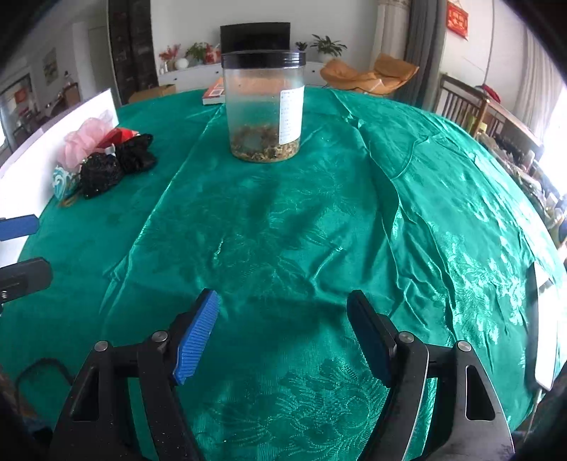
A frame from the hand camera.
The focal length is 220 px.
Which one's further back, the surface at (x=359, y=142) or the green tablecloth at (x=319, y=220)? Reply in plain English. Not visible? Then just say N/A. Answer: Ranking the surface at (x=359, y=142) and the green tablecloth at (x=319, y=220) by depth, the farther comes out as the surface at (x=359, y=142).
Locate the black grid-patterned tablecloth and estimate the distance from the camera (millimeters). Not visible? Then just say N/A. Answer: N/A
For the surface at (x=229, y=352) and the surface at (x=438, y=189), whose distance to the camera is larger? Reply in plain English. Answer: For the surface at (x=229, y=352) versus the surface at (x=438, y=189), the deeper object is the surface at (x=438, y=189).
